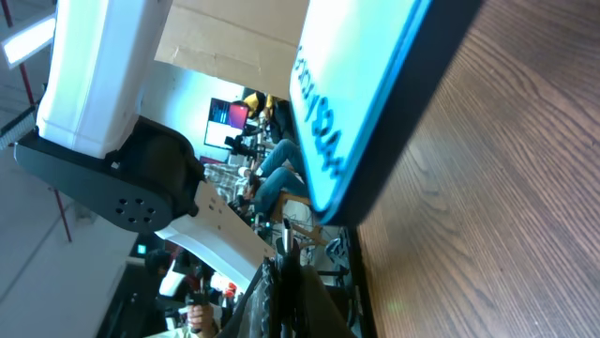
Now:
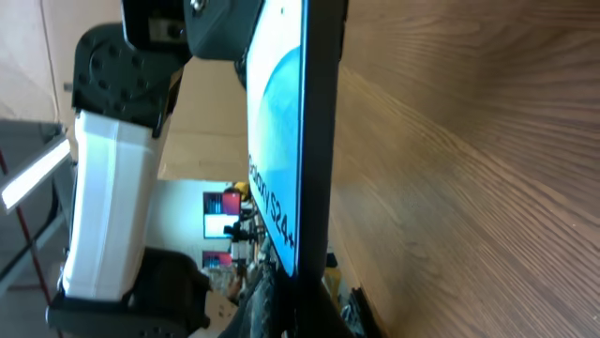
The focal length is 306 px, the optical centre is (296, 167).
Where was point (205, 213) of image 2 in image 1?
[210, 119]
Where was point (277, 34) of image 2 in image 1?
out of view
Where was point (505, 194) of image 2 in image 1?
[590, 160]
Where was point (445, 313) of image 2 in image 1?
[449, 270]
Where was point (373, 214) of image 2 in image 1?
hidden
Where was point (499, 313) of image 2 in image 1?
[521, 287]
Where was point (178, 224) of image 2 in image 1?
[180, 123]
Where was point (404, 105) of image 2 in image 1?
[477, 32]
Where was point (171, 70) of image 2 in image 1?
out of view
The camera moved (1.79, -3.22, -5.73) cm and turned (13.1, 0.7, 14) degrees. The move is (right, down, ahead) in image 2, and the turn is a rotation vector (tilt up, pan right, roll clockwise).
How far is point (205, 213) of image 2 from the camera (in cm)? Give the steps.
Match in image 1: (210, 119)
Lens distortion: small
Corrected for the turn = (210, 119) rotated by (-13.1, -0.7, -14) degrees = (206, 211)
Disparity in y = 211 - 213 = -2 px, too small to triangulate
Depth ≈ 457.7 cm
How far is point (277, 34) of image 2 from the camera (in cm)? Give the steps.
Match in image 1: out of view, so can't triangulate
Depth ≈ 7.9 cm
